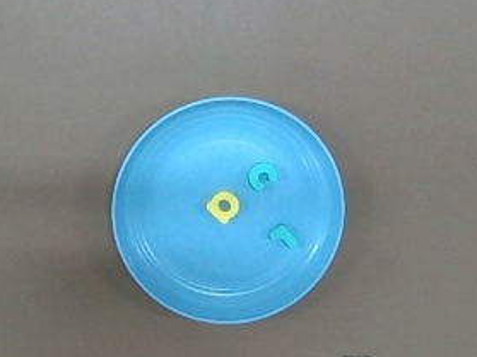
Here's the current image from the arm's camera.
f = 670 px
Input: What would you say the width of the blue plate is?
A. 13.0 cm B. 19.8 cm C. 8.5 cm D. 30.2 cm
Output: B. 19.8 cm
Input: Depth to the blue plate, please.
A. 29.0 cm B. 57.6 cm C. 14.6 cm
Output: B. 57.6 cm
